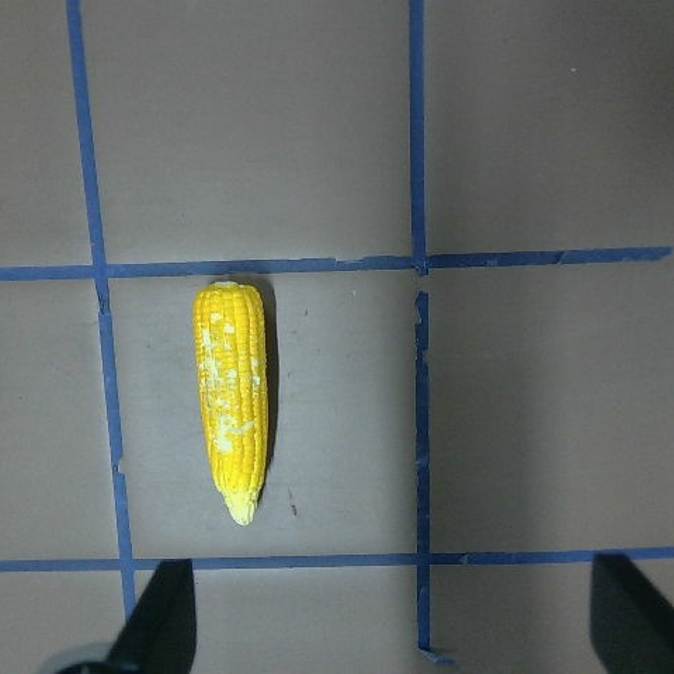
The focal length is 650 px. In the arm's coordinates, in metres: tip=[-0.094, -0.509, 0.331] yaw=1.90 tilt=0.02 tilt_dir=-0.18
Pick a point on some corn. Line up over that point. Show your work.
Corn: at (228, 312)
Spot straight below the gripper: (361, 357)
Gap right in the picture ≈ -0.090 m
Gap up in the picture ≈ 0.040 m
Picture right, in the arm's axes = (cos(yaw), sin(yaw)) = (cos(1.90), sin(1.90)) = (-0.323, 0.946)
Picture up, in the arm's axes = (-sin(yaw), cos(yaw)) = (-0.946, -0.323)
Move = gap right · picture right + gap up · picture up = -0.090 · (-0.323, 0.946) + 0.040 · (-0.946, -0.323) = (-0.009, -0.098) m
Goal = tip + move = (-0.094, -0.509) + (-0.009, -0.098) = (-0.103, -0.607) m
Distance to move = √((-0.009)² + (-0.098)²) = 0.098 m
Lined up before the move (within 0.02 m)? 0.098 ≥ 0.02, so no
